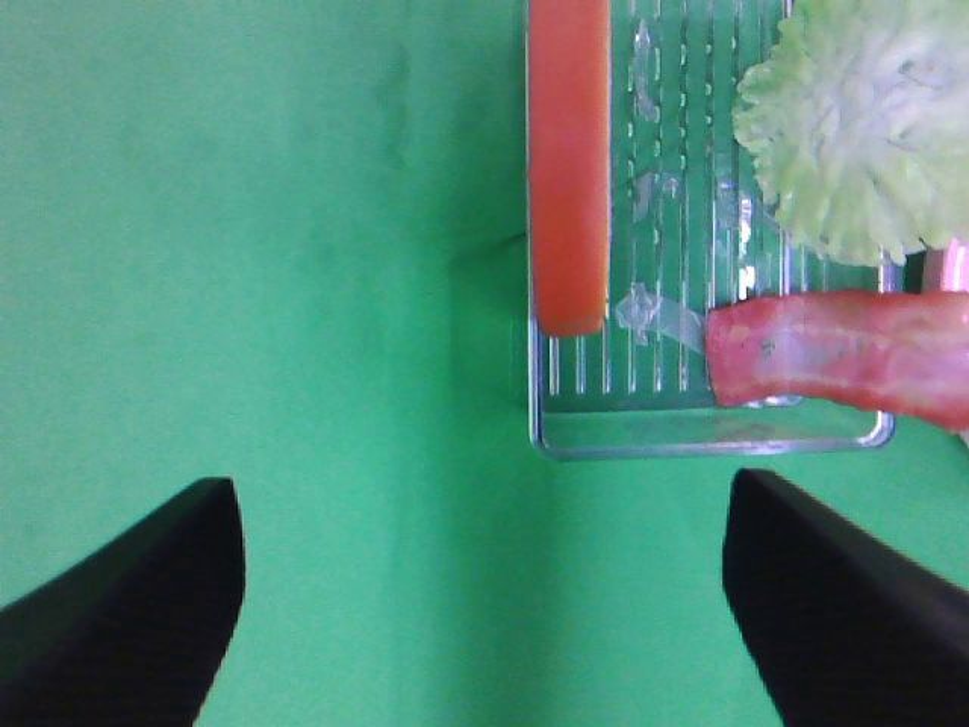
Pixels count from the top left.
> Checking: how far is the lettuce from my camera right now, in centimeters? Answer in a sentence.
From the viewpoint of this photo, the lettuce is 26.5 centimeters away.
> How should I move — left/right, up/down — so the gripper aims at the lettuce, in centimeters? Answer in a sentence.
The horizontal and vertical correction to target the lettuce is 13.3 centimeters right and 4.8 centimeters up.
